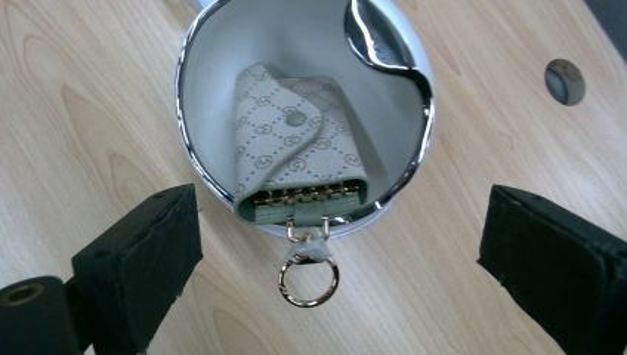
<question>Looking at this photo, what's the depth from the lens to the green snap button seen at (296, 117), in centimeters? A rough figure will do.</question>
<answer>About 16 centimeters</answer>
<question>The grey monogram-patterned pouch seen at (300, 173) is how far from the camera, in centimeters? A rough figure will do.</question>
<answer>About 15 centimeters</answer>
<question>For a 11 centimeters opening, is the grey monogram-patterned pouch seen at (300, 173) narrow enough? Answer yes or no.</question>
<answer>Yes</answer>
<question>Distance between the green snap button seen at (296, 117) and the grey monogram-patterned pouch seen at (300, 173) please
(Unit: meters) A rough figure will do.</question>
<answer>About 0.03 meters</answer>
